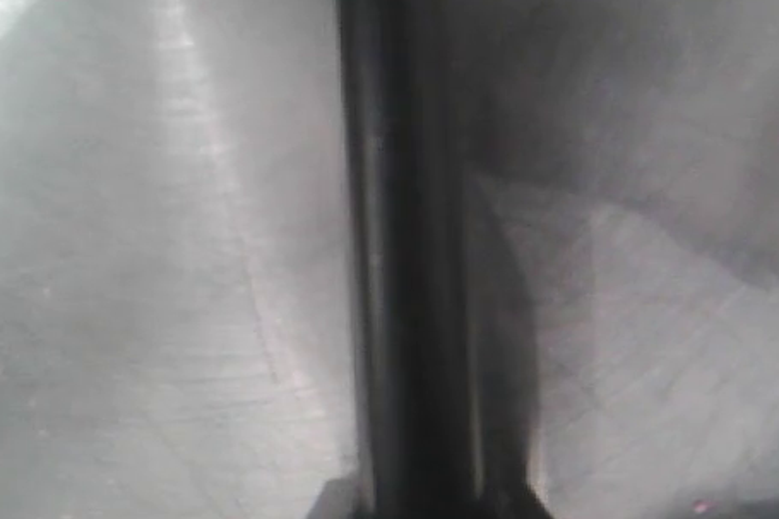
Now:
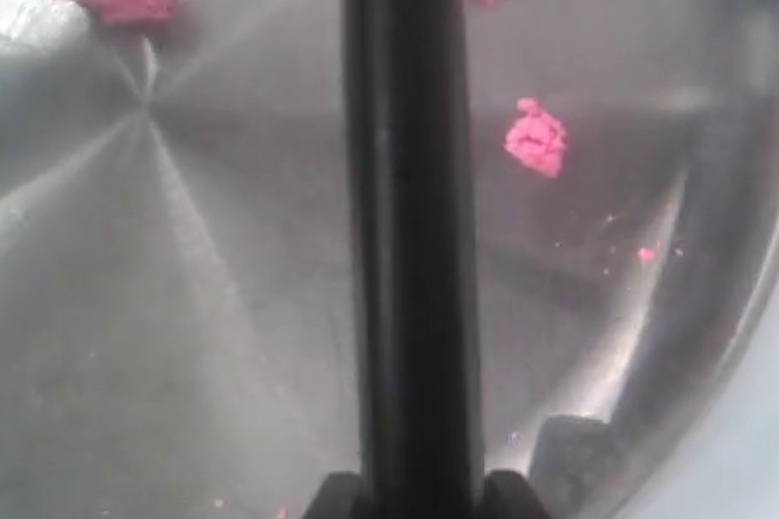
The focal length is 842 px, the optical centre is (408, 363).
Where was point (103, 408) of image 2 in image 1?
[62, 373]
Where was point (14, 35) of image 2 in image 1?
out of view
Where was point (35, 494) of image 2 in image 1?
out of view
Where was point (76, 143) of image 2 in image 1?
out of view
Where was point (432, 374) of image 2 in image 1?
moved
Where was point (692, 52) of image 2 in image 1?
out of view
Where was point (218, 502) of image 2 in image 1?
out of view
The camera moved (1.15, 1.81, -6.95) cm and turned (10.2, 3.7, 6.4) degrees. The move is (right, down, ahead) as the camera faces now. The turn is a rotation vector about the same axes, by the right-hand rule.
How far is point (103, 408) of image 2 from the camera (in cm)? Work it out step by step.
In image 1: (62, 373)
Lens distortion: small
Without the rotation = (62, 373) rotated by (-10.2, -3.7, -6.4) degrees = (0, 571)
Disparity in y = 571 - 408 = 163 px
Pixels from centre = 571 - 363 = 208 px
Depth = (focal length · move down - pixels from centre · move ahead) / disparity = (842 · 1.81 - 208 · (-6.95)) / 163 = (1524.02 - (-1445.6)) / 163 = 2969.62 / 163 = 18.2 cm
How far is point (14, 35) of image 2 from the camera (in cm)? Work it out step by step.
In image 1: out of view, so can't triangulate
Estimated depth ≈ 16.5 cm
